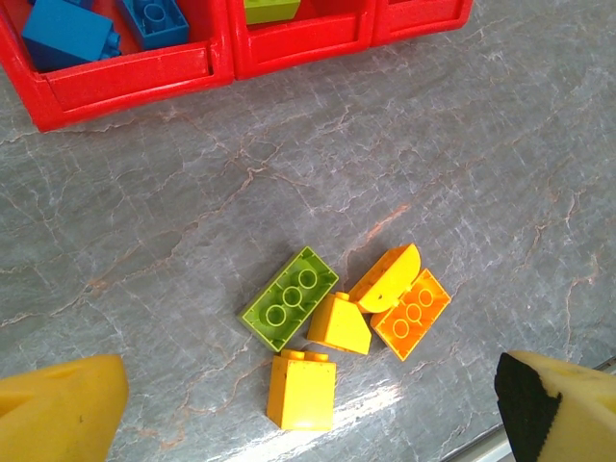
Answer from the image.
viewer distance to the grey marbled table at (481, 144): 14 inches.
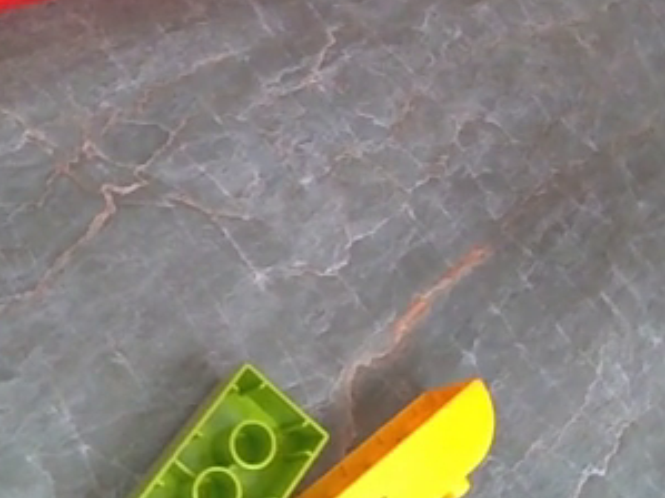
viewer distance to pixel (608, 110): 14 inches.
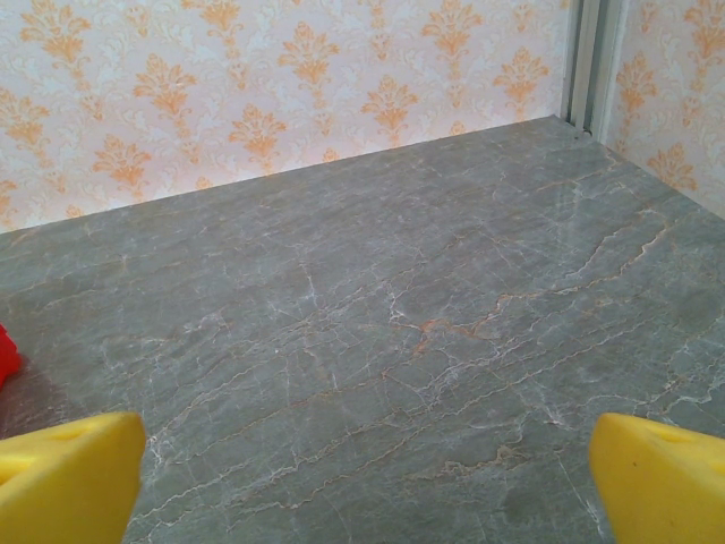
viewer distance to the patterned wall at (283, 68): 17 inches.
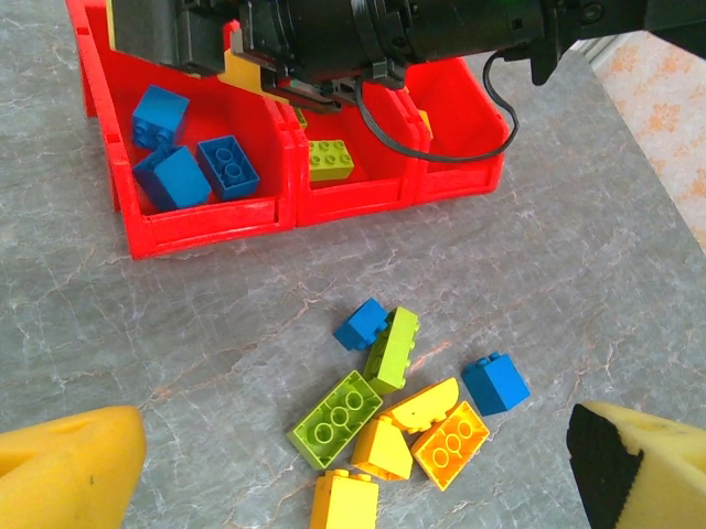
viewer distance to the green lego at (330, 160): 15 inches.
